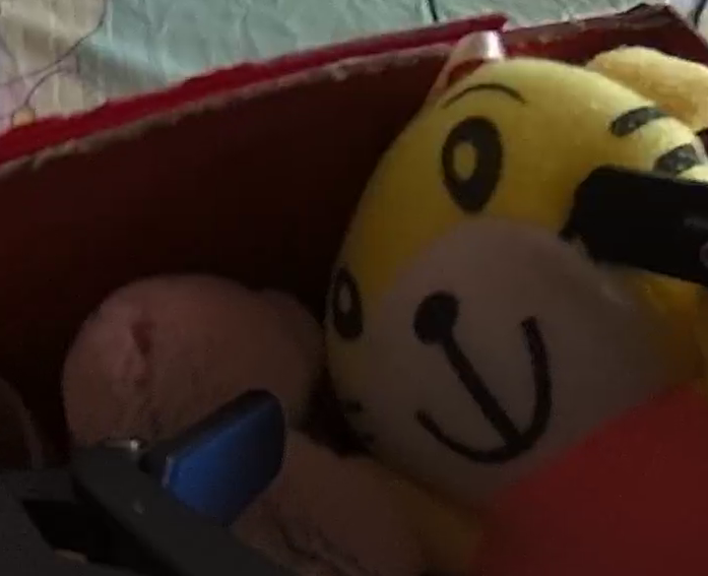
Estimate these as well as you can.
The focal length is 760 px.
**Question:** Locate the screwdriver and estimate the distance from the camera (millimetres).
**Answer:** I can't see the screwdriver here.

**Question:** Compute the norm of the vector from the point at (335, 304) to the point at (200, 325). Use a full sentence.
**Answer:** The distance from the point at (335, 304) to the point at (200, 325) is 34 millimetres.

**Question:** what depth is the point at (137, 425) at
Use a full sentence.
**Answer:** In this image, the depth of the point at (137, 425) is roughly 163 millimetres.

